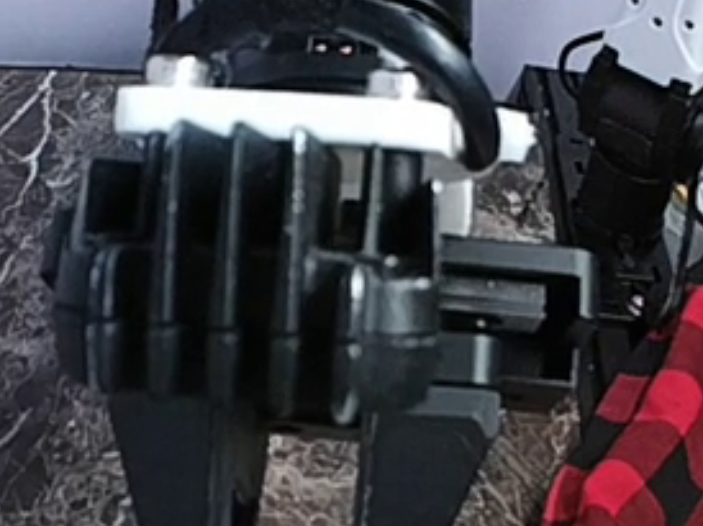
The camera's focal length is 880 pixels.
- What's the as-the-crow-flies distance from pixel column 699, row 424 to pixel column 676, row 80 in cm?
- approximately 19.2 cm
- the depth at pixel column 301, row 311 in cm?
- approximately 7.2 cm
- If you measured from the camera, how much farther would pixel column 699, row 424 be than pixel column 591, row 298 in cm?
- approximately 29.3 cm
